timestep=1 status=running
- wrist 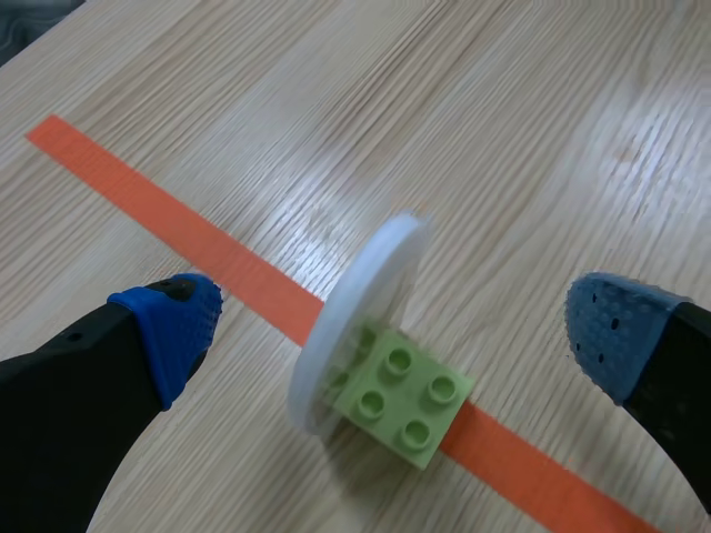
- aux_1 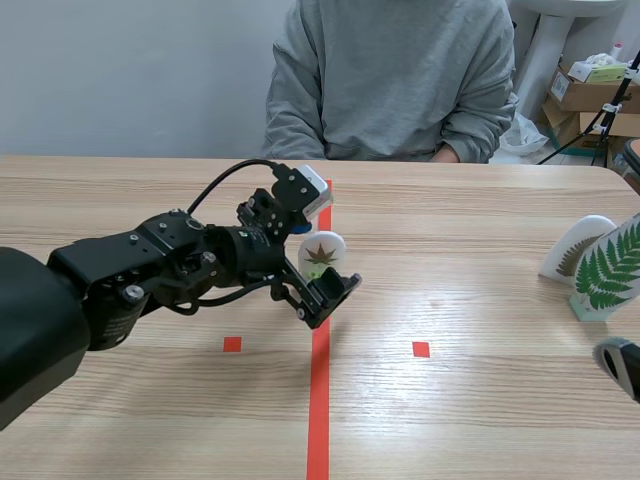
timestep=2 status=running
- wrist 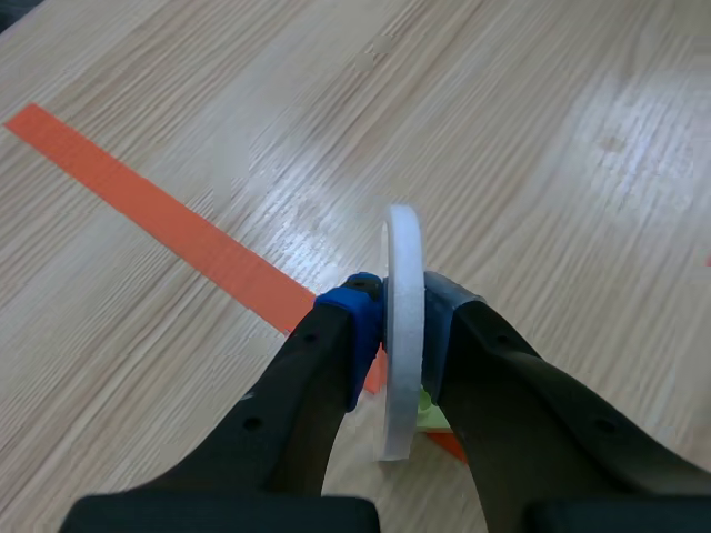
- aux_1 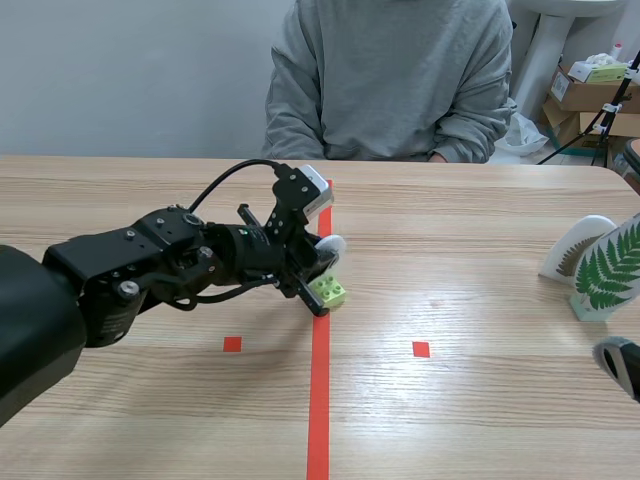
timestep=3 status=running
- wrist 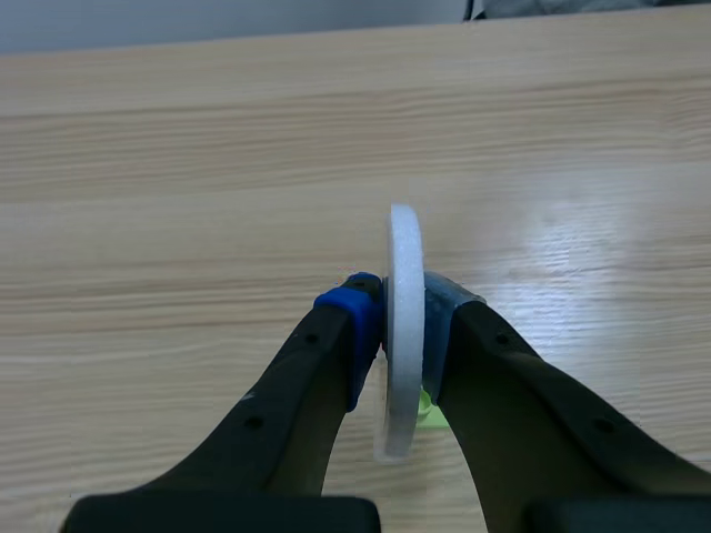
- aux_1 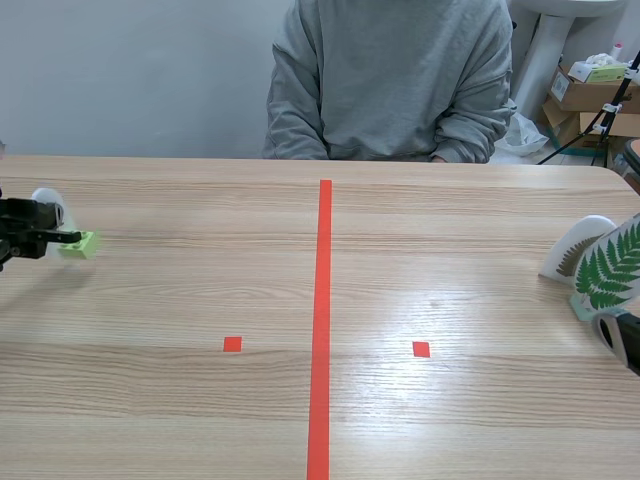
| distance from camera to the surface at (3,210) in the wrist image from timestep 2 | 8.1 inches. |
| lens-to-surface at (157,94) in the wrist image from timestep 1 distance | 9.0 inches. |
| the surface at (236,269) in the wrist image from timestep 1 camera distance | 7.2 inches. |
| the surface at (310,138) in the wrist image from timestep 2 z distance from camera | 7.9 inches. |
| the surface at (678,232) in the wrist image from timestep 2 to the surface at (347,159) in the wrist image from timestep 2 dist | 5.3 inches. |
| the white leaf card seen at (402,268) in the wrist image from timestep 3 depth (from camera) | 4.1 inches. |
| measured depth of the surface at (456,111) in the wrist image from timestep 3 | 11.0 inches. |
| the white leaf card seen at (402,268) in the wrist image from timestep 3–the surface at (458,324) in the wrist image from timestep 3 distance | 0.7 inches. |
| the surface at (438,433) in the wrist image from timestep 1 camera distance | 5.2 inches. |
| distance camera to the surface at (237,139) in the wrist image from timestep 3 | 11.1 inches. |
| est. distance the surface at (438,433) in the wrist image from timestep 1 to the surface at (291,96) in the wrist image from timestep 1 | 6.7 inches. |
